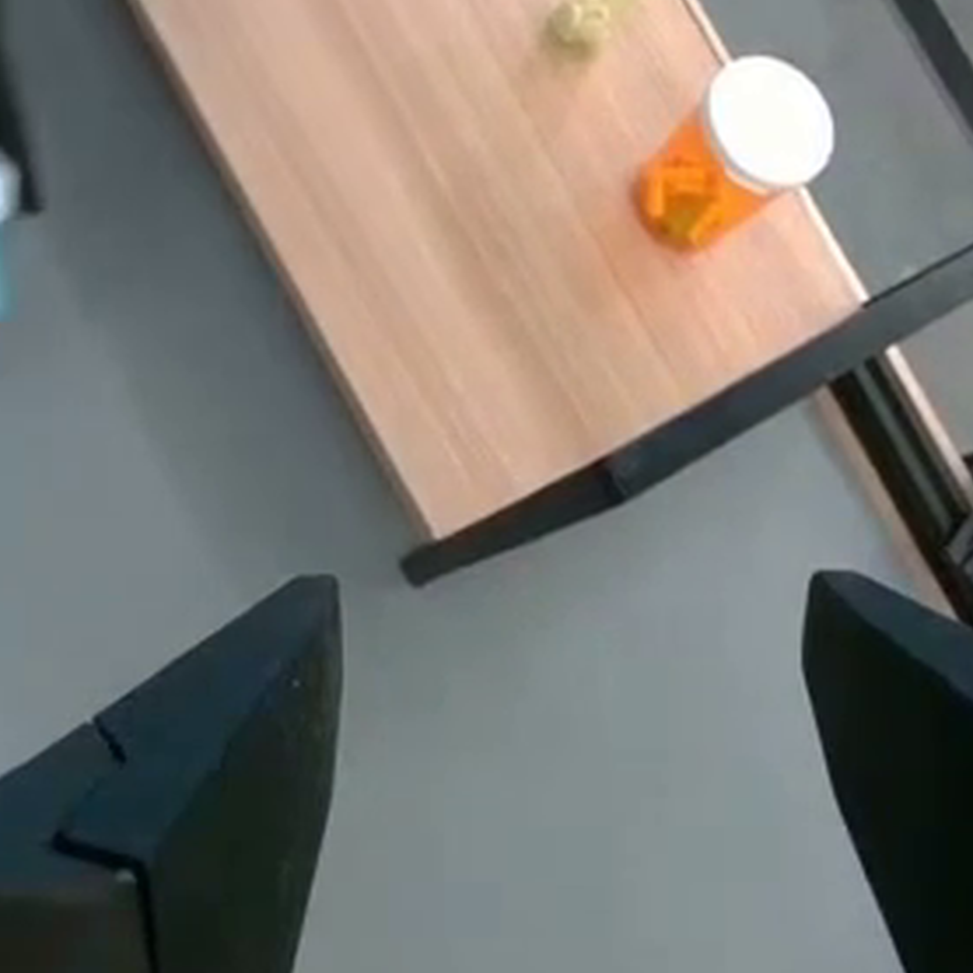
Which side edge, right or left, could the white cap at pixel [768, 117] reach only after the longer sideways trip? left
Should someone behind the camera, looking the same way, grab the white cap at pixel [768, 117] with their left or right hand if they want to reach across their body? left
